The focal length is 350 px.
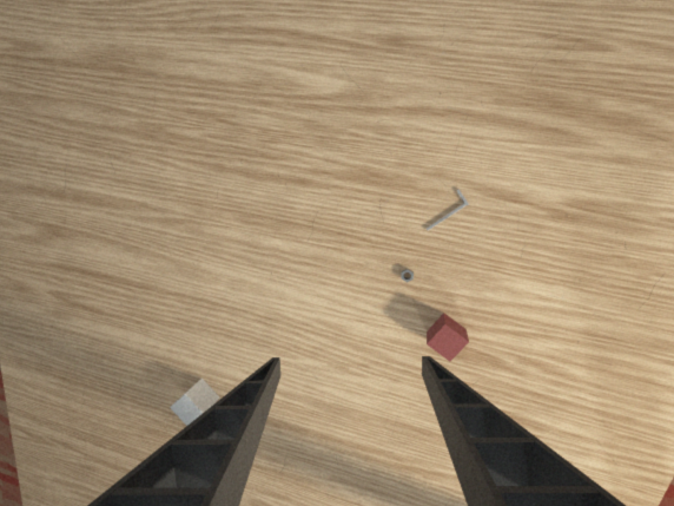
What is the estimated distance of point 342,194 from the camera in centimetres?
38.0

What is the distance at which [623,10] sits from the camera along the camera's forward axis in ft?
0.932

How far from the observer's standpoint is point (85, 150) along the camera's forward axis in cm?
45.1

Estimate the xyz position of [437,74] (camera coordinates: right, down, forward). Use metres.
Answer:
(0.097, -0.171, 0.330)

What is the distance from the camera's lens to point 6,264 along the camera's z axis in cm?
53.5

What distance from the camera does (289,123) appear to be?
0.377 m

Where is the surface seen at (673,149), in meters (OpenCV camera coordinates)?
(0.297, -0.092, 0.297)

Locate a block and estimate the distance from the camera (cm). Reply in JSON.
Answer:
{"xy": [447, 337], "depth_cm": 35.7}

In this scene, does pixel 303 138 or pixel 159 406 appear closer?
pixel 303 138

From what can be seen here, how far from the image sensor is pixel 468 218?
0.353 meters

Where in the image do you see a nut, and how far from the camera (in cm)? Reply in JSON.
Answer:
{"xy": [405, 278], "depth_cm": 38.0}

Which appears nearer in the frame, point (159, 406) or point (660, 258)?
point (660, 258)

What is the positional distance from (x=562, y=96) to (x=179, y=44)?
1.295 ft

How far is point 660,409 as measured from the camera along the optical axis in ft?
1.147

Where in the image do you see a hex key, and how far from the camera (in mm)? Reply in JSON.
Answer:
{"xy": [451, 212], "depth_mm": 353}

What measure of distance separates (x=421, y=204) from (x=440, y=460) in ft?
1.056

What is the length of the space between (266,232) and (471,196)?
233 mm

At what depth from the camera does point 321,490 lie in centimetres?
48.8

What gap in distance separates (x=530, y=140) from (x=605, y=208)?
95 mm

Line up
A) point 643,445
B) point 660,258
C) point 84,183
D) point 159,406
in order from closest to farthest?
point 660,258 < point 643,445 < point 84,183 < point 159,406
